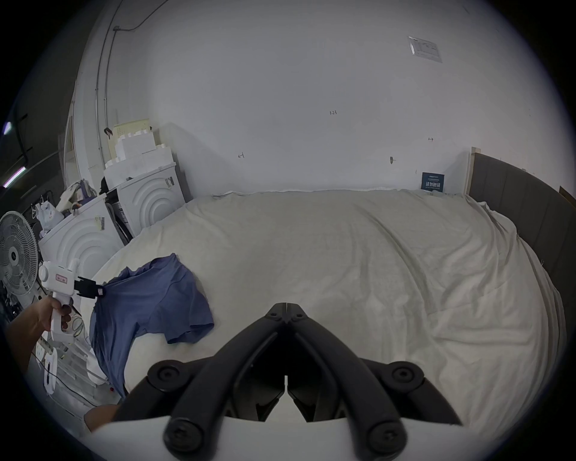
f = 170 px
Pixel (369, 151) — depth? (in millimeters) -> 868 millimeters
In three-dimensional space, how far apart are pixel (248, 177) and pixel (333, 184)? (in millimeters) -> 593 millimeters
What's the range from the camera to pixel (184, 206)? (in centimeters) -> 107.1 centimeters
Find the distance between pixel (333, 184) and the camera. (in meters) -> 1.030 meters
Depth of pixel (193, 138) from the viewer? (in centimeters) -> 111.9 centimeters
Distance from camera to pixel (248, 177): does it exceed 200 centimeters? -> no
